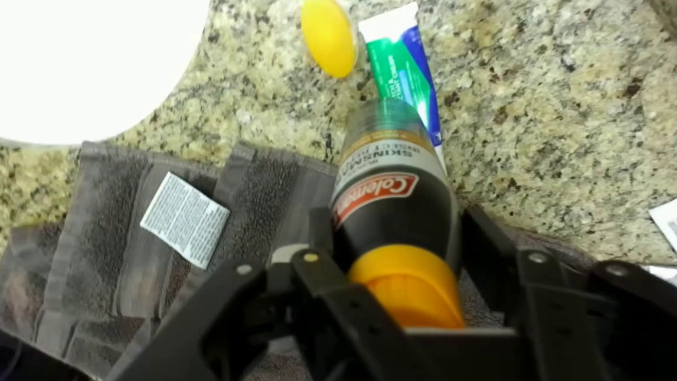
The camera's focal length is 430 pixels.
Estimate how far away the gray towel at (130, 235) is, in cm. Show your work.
Real size ≈ 12.8 cm
Endpoints: (110, 315), (151, 153)
Size in the image = √((151 - 110)² + (315 - 153)²) = 167 px
Depth = focal length · real size / size in the image = 430 · 12.8 / 167 = 33.0 cm
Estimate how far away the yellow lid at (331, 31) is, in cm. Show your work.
Real size ≈ 2.0 cm
Endpoints: (307, 44), (350, 23)
Size in the image = √((350 - 307)² + (44 - 23)²) = 48 px
Depth = focal length · real size / size in the image = 430 · 2.0 / 48 = 17.9 cm
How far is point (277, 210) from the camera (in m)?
0.31
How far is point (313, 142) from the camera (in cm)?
31.4
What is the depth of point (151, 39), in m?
0.30
